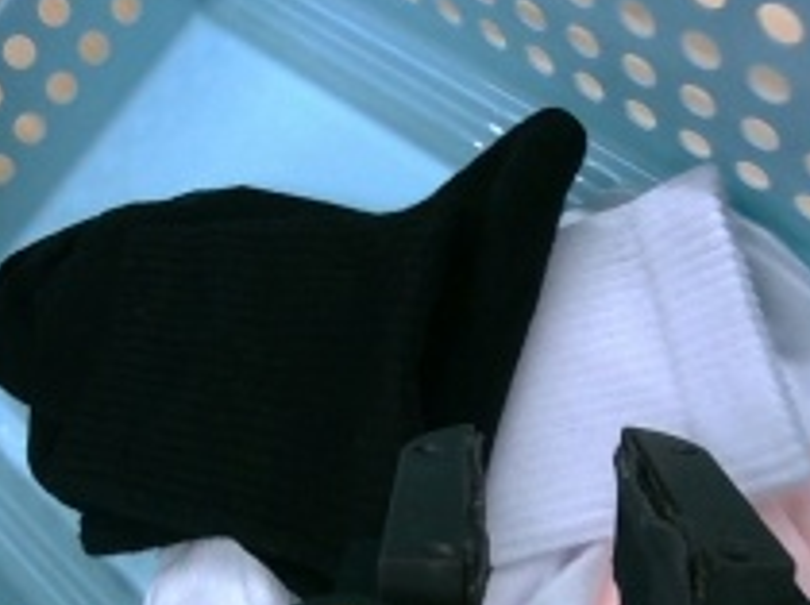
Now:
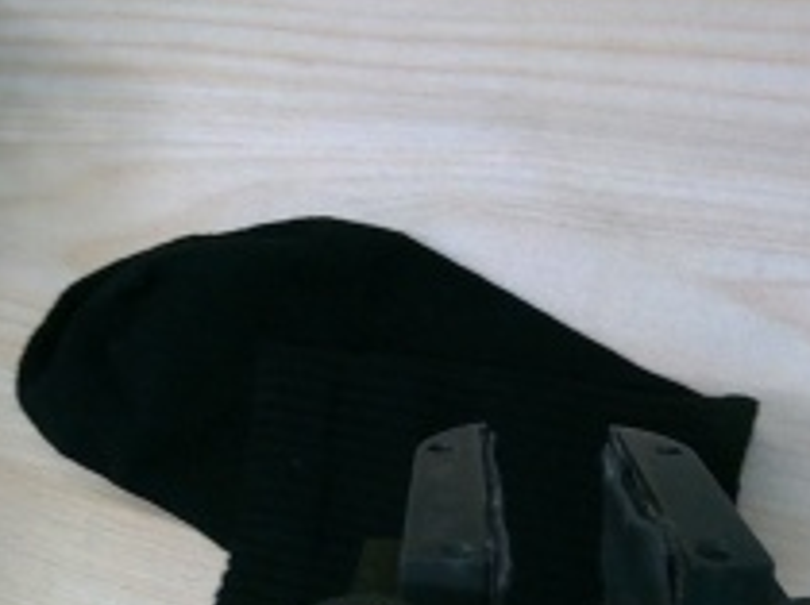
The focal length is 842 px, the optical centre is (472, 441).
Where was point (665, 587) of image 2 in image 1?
on the gripper
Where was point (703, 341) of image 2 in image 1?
out of view
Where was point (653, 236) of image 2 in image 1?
out of view
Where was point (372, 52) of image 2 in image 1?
out of view
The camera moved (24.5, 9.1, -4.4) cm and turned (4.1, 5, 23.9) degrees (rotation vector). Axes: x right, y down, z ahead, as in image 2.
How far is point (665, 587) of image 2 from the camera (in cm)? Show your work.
Match in image 1: it moves with the camera, so can't triangulate
Estimated depth ~ 7.9 cm
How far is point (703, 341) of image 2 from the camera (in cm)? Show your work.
Match in image 1: out of view, so can't triangulate
Estimated depth ~ 16.9 cm
